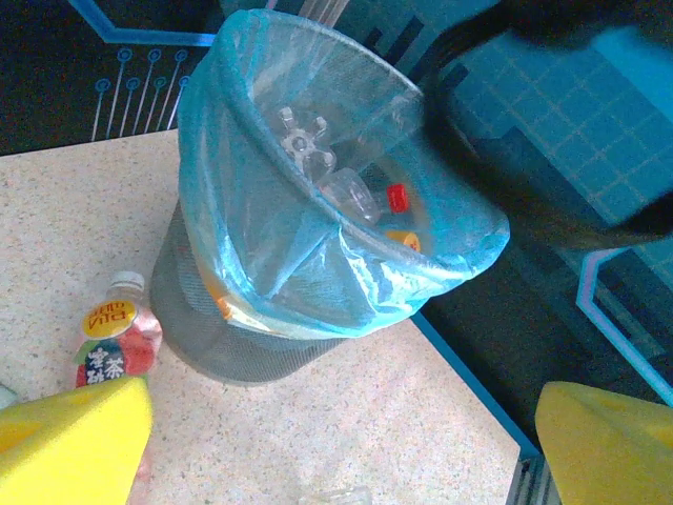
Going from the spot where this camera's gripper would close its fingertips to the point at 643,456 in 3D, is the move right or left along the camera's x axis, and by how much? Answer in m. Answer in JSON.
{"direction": "right", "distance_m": 0.045}

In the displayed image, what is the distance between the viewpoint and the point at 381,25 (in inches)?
21.93

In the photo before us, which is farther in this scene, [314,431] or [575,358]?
[575,358]

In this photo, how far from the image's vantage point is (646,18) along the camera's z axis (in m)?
0.07

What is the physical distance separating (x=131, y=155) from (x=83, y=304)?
224mm

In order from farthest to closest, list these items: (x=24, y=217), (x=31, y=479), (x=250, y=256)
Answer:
1. (x=24, y=217)
2. (x=250, y=256)
3. (x=31, y=479)

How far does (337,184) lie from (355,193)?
0.081 feet

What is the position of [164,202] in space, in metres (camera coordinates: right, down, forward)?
(-0.218, -0.063, 0.517)

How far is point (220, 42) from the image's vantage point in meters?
0.26

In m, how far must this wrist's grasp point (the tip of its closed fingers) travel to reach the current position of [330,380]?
0.43

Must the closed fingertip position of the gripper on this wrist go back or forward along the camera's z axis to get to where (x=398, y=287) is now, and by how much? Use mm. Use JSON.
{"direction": "forward", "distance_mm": 169}

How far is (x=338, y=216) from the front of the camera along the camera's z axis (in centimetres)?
22.5

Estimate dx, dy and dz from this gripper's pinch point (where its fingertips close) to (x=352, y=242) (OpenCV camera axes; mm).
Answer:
(8, -40, 140)

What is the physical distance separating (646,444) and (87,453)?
0.304ft

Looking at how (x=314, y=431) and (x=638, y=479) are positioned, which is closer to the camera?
(x=638, y=479)

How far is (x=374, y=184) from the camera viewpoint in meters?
0.44

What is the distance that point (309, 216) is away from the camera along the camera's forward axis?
0.23 m

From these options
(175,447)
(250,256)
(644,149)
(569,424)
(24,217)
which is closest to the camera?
(569,424)

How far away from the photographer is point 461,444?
56.2 centimetres

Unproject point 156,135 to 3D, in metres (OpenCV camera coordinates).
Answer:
(-0.254, -0.164, 0.573)

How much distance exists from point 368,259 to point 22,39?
37.3 cm

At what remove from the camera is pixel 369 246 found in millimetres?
234

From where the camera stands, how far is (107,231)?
45.3 cm

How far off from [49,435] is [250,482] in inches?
14.90

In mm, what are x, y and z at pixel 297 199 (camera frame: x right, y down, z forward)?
(-22, -29, 228)

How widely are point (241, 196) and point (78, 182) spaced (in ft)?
1.08

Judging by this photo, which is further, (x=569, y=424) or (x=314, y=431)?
(x=314, y=431)
